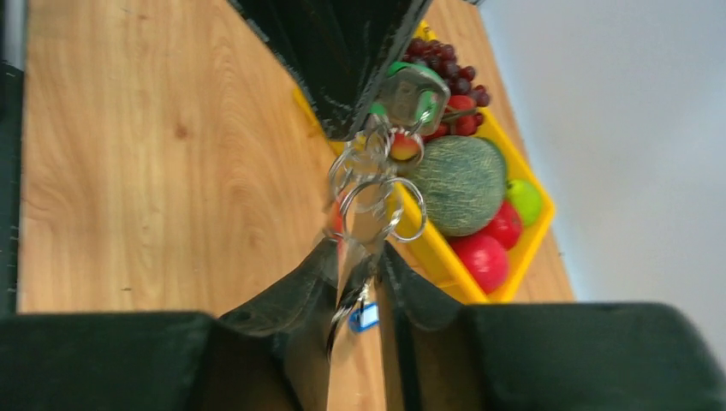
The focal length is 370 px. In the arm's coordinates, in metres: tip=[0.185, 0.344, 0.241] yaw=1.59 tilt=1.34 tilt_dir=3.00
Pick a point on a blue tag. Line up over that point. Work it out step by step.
Blue tag: pixel (364, 317)
Where the gripper would land: (344, 247)
Error right in the picture ≈ 0.149 m
Error up in the picture ≈ 0.003 m
Picture right, in the arm's axes = (cos(yaw), sin(yaw)) = (cos(1.59), sin(1.59)) = (-0.019, 1.000)
Picture up, in the arm's axes = (-sin(yaw), cos(yaw)) = (-1.000, -0.019)
Move = error right × picture right + error up × picture up = 0.149 × (-0.019, 1.000) + 0.003 × (-1.000, -0.019) = (-0.006, 0.149) m
Goal = tip + move = (0.185, 0.344) + (-0.006, 0.149) = (0.179, 0.493) m
Distance to move = √((-0.006)² + 0.149²) = 0.149 m
Lined up to begin with (within 0.02 m)? 0.149 ≥ 0.02, so no
